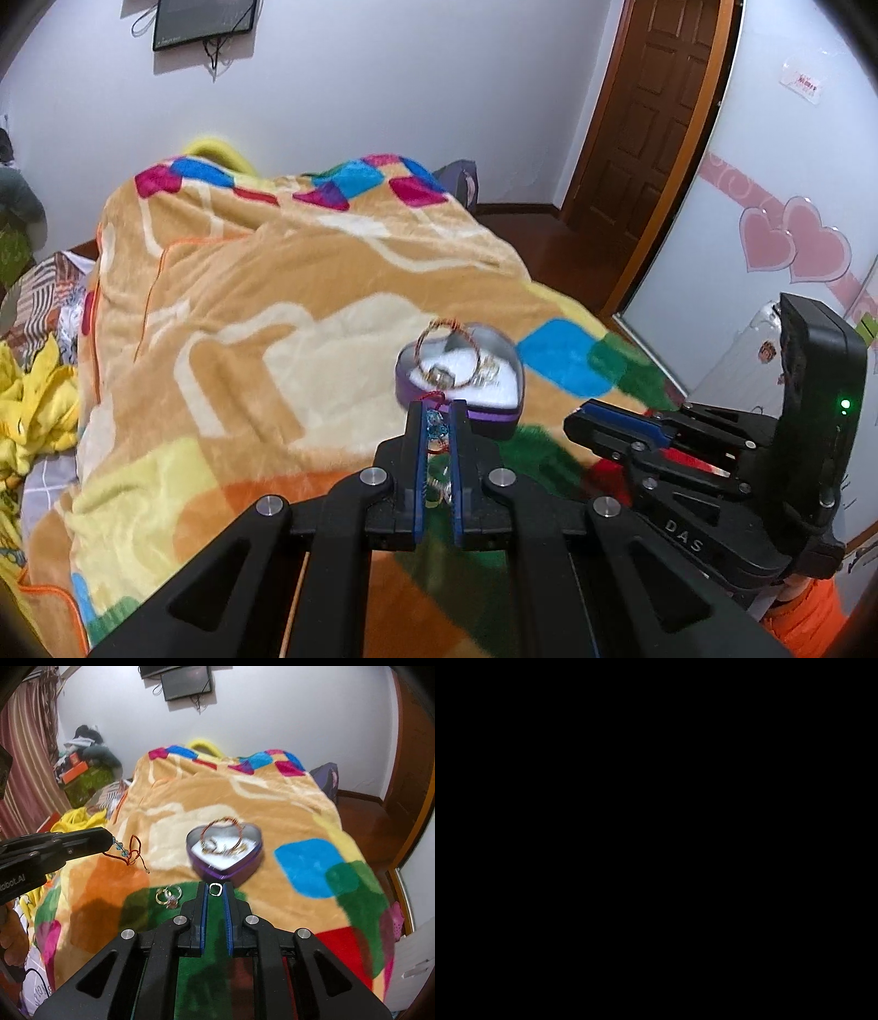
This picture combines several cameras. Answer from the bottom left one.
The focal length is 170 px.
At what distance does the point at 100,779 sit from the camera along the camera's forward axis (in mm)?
1345

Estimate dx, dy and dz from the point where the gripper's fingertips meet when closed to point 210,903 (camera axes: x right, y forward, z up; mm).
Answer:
(-2, 48, -26)

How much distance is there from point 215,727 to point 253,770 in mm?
850

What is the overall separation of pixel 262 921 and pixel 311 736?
1600mm

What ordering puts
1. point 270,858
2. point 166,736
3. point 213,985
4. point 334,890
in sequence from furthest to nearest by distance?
point 166,736 → point 270,858 → point 334,890 → point 213,985

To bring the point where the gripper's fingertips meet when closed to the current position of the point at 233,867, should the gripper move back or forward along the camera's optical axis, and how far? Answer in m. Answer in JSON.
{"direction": "forward", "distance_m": 0.042}

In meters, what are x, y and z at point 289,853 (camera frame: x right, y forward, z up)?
(0.108, 0.214, -0.010)

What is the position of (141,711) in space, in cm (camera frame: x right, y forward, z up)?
(-65.0, 106.3, 123.4)

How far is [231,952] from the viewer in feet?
0.212

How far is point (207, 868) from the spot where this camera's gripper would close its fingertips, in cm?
5.2

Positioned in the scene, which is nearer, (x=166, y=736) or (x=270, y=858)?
(x=270, y=858)

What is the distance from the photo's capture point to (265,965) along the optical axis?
0.156ft

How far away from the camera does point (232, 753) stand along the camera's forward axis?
1311 millimetres

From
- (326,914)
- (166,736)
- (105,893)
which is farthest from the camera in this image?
(166,736)

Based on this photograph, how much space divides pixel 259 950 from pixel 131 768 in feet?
6.269

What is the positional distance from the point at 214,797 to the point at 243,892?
217mm

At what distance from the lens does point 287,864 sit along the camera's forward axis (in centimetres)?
20.1

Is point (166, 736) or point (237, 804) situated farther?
point (166, 736)

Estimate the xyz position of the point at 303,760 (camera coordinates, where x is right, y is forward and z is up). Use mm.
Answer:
(837, 1209, 773)

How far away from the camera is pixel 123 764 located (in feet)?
4.866

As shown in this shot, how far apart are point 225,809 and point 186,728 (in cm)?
131.5

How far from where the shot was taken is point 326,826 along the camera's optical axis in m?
0.240

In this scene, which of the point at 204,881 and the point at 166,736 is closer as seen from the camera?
the point at 204,881

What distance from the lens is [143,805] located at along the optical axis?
0.368 metres

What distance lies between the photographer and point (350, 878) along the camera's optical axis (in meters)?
0.164

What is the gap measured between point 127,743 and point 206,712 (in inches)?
33.34

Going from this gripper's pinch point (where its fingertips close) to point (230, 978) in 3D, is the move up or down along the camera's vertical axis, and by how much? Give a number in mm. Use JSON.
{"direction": "down", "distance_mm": 80}
